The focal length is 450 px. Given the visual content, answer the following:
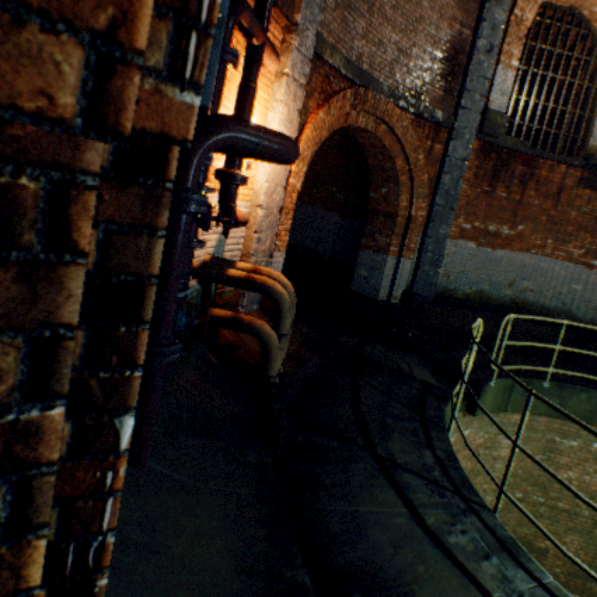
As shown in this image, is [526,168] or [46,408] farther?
[526,168]

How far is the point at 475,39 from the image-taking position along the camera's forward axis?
944 centimetres

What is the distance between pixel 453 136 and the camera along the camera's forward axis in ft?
32.5

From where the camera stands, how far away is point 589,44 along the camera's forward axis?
504 inches

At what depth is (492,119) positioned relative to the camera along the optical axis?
33.1 ft

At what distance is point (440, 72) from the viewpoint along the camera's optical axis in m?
9.48

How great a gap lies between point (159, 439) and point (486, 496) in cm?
796

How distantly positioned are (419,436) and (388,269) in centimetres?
581

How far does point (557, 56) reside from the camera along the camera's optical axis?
14.5 meters

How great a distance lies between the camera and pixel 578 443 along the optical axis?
29.5 ft

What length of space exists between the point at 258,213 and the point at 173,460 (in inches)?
153

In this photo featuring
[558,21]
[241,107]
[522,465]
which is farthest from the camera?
[558,21]

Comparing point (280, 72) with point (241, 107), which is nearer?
point (241, 107)

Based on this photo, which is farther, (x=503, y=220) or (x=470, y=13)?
(x=503, y=220)

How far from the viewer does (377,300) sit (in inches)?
415

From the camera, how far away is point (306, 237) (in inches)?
522

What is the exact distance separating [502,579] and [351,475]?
1447 mm

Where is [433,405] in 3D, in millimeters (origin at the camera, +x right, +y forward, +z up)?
(1905, 6217, -1471)

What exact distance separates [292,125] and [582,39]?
40.7 feet

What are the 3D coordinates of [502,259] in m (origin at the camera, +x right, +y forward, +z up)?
(5.40, 11.35, 1.04)

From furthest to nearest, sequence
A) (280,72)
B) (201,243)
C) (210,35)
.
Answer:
1. (280,72)
2. (201,243)
3. (210,35)

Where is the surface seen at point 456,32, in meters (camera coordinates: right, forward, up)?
(3.54, 9.35, 5.96)

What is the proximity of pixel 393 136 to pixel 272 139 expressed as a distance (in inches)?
276
